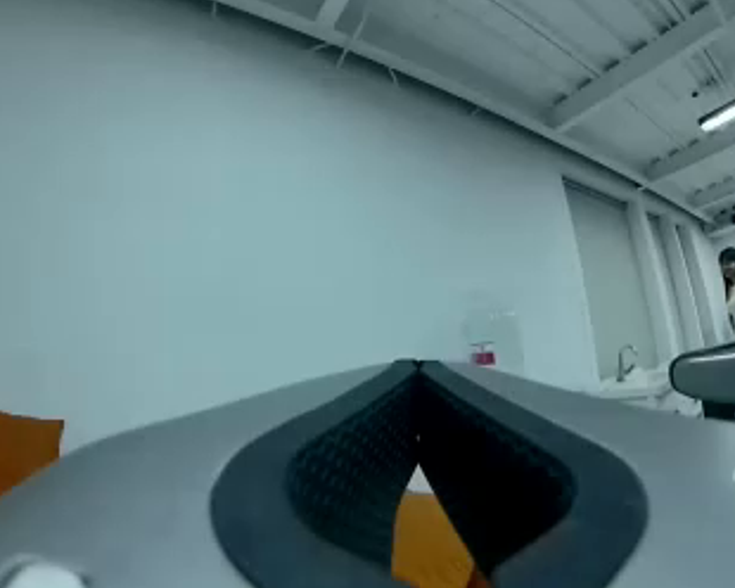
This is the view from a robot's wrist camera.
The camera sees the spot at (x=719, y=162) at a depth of 2.69 m.
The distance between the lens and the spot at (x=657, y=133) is 2.33 m.
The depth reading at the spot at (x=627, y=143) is 2.50 m.
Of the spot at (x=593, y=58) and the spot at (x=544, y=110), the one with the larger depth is the spot at (x=544, y=110).
